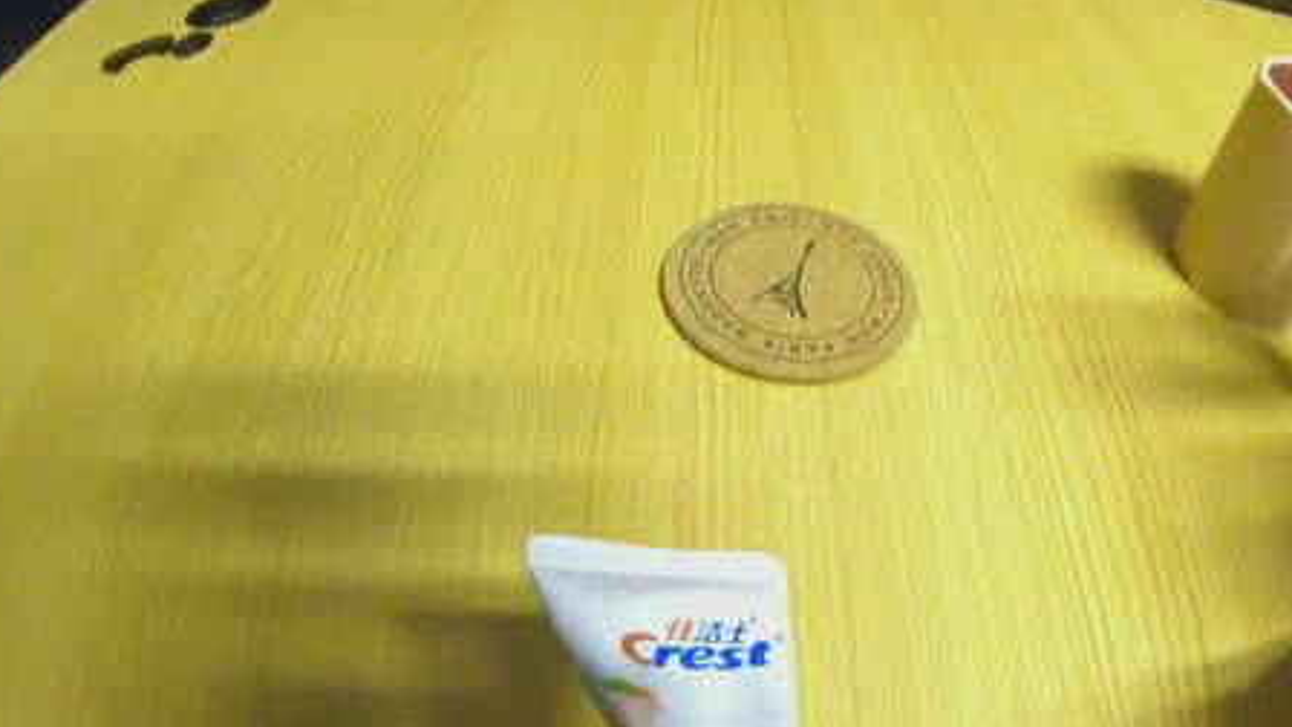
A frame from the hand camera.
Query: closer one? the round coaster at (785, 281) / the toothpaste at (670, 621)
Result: toothpaste
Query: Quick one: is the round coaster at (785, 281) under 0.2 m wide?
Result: Yes
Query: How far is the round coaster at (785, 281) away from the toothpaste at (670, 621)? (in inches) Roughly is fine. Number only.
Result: 9
